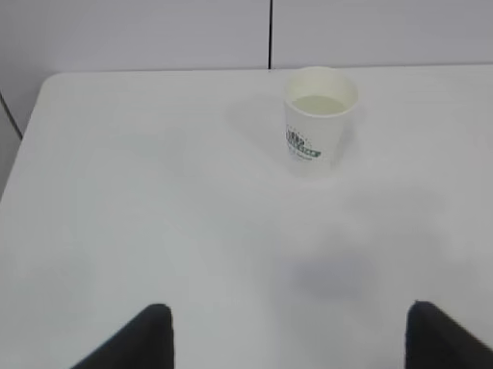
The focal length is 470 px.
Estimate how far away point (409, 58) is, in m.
0.629
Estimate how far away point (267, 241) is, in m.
0.446
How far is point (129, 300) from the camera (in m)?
0.398
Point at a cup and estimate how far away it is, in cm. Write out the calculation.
Pixel: (317, 131)
Endpoints: (321, 66), (321, 173)
Apparent size = 173 - 66 = 107 px
True size ≈ 10.8 cm
Distance = focal length · true size / apparent size = 470 · 10.8 / 107 = 47.4 cm
